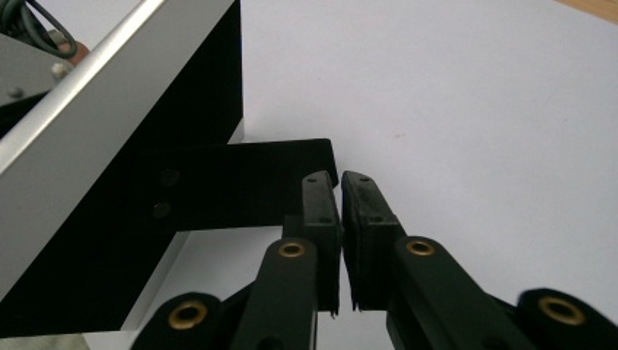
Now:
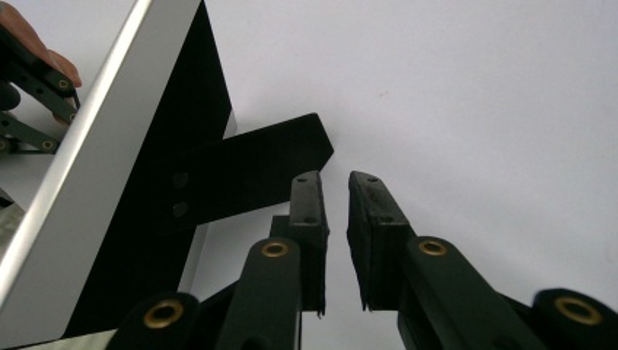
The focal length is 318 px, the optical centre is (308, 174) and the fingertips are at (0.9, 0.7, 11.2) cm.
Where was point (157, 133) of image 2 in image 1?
[155, 122]
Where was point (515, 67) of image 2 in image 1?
[537, 137]
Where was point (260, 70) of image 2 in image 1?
[280, 86]
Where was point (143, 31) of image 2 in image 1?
[166, 7]
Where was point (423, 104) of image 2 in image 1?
[438, 153]
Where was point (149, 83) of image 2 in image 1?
[160, 66]
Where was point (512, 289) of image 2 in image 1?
out of view
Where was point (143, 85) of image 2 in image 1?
[153, 65]
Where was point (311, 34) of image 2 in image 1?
[338, 62]
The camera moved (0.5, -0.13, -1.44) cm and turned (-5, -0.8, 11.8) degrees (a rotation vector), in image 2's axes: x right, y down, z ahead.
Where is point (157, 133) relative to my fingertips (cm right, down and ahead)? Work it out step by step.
Same point in image 1: (155, 122)
Lens distortion: small
Without the rotation = (155, 122) rotated by (5, 0.8, -11.8) degrees = (148, 126)
Shift in x = 148 - 157 = -9 px, too small to triangulate
Depth by eye ~ 15.1 cm
Right of the camera = (x - centre x) * depth / focal length = (157 - 308) * 15.1 / 318 = -7.2 cm
Down from the camera = (y - centre y) * depth / focal length = (133 - 174) * 15.1 / 318 = -1.9 cm
Offset = (right, down, depth) - fingertips = (-7.2, -1.9, 15.1) - (0.9, 0.7, 11.2) = (-8.1, -2.6, 3.9) cm
Between the fingers? no
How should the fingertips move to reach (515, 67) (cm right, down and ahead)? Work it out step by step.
Same point in image 1: (537, 137)
Lens distortion: small
Without the rotation = (537, 137) rotated by (5, 0.8, -11.8) degrees = (533, 60)
Shift in x = 533 - 515 = 18 px
Pixels from centre = 533 - 308 = 225 px
Depth = (focal length * move right - pixels from centre * move ahead) / shift = (318 * 0.5 - 225 * (-1.44)) / 18 = (159 - (-324)) / 18 = 483 / 18 = 26.8 cm
Right of the camera ~ 17.6 cm
Down from the camera ~ -9.1 cm
Offset = (right, down, depth) - fingertips = (17.6, -9.1, 26.8) - (0.9, 0.7, 11.2) = (16.7, -9.8, 15.6) cm
Between the fingers? no
